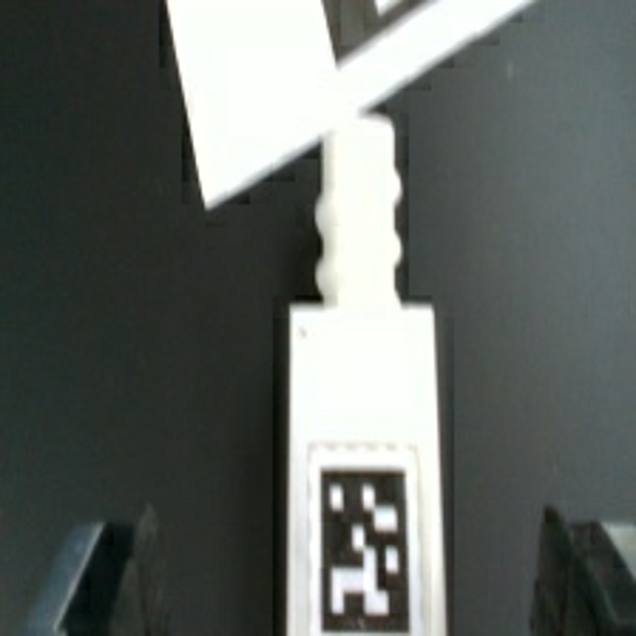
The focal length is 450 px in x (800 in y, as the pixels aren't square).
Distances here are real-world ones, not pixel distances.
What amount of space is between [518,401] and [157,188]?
12.2cm

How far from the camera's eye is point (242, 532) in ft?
0.438

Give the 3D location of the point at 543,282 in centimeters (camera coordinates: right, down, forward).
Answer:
(7.0, -0.5, 14.2)

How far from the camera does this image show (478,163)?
14.9cm

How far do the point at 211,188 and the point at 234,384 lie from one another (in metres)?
0.039

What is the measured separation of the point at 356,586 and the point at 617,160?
11.9 centimetres

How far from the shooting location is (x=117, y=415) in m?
0.141

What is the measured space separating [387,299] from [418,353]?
0.043 feet

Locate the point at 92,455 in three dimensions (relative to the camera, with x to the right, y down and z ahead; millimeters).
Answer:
(-71, 25, 139)

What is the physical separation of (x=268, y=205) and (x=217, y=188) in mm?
18

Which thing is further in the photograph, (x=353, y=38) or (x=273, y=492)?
(x=353, y=38)

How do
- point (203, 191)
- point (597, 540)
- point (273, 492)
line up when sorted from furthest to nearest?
point (203, 191) > point (273, 492) > point (597, 540)

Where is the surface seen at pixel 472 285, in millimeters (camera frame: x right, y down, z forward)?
(48, -5, 143)

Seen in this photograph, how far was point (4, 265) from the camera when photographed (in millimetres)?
150

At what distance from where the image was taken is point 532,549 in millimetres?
130

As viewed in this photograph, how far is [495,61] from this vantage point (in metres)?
0.154

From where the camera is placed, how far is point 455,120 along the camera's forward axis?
0.497ft

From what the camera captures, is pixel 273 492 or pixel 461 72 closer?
pixel 273 492

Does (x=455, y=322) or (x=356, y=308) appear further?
(x=455, y=322)

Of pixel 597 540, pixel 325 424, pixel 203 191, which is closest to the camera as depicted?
pixel 597 540

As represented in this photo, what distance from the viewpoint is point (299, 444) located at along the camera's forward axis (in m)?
0.104

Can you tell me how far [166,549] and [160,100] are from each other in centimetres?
8.5

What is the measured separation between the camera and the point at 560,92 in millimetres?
151
